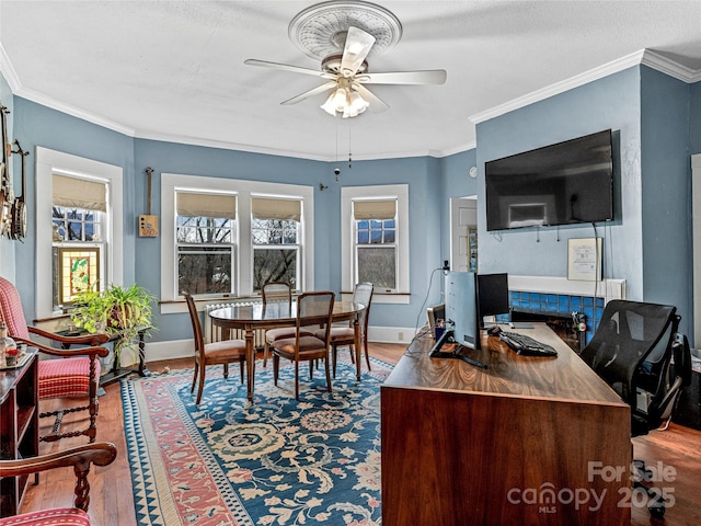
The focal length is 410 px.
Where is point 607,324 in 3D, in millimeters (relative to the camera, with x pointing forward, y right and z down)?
(2348, 1455, 351)

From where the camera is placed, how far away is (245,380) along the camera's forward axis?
4070 millimetres

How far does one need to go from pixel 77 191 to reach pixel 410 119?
3463 millimetres

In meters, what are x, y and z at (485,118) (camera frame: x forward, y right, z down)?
(4.25, 1.39, -1.48)

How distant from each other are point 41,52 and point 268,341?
9.34 feet

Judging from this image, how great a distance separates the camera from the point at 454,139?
5.16 meters

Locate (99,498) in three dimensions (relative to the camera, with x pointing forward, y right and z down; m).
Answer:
(2.12, -1.28, 1.20)

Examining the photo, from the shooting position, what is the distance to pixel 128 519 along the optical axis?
6.37ft

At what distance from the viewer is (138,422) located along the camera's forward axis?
10.1ft

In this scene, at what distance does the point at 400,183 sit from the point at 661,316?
4067 millimetres

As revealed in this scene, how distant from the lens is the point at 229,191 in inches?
208

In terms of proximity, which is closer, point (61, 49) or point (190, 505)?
point (190, 505)

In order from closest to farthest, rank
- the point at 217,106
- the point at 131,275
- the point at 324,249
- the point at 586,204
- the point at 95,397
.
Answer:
the point at 95,397 < the point at 586,204 < the point at 217,106 < the point at 131,275 < the point at 324,249

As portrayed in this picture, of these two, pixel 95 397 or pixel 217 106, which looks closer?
pixel 95 397

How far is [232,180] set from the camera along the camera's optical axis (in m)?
5.32

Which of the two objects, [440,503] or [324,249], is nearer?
[440,503]

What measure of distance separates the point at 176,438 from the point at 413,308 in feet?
11.9

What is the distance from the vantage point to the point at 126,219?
183 inches

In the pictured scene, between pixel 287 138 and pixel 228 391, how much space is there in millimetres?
2992

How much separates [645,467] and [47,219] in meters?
4.91

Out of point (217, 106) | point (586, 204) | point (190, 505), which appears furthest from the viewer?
point (217, 106)

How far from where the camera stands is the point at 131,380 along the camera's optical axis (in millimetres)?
4062

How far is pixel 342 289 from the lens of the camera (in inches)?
235
